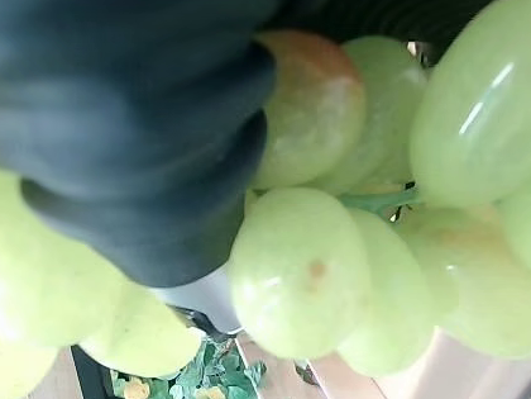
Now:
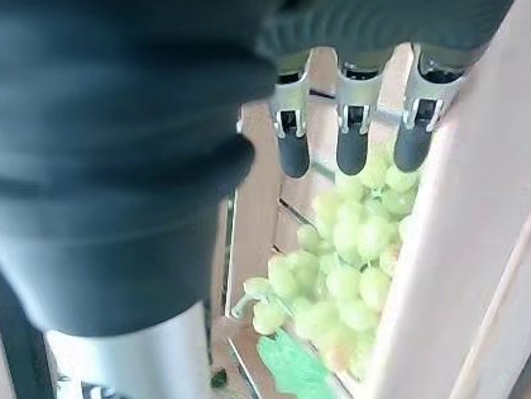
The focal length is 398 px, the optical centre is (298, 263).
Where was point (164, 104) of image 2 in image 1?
on the gripper
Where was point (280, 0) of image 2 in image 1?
on the gripper
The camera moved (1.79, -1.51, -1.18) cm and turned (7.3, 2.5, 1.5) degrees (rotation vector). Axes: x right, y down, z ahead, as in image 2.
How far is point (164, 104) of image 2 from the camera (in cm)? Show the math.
In image 1: it moves with the camera, so can't triangulate
Depth ≈ 4.8 cm
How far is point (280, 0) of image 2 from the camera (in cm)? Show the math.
In image 1: it moves with the camera, so can't triangulate
Depth ≈ 5.8 cm
